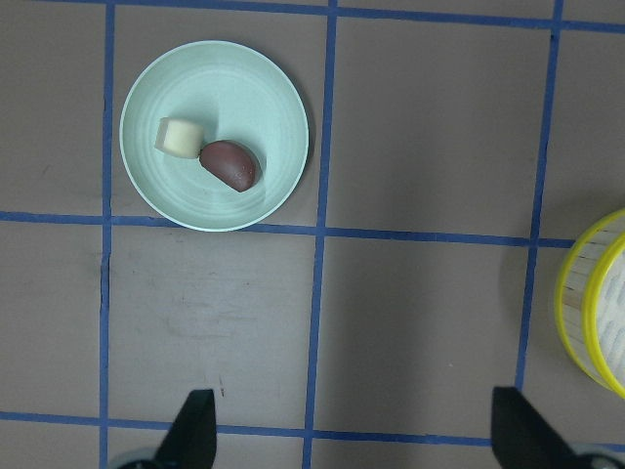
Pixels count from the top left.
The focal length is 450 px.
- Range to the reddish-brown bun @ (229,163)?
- 46.4 cm
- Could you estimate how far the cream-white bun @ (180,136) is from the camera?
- 44.6 cm
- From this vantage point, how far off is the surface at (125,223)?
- 51.3 cm
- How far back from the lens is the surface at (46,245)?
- 51.5 cm
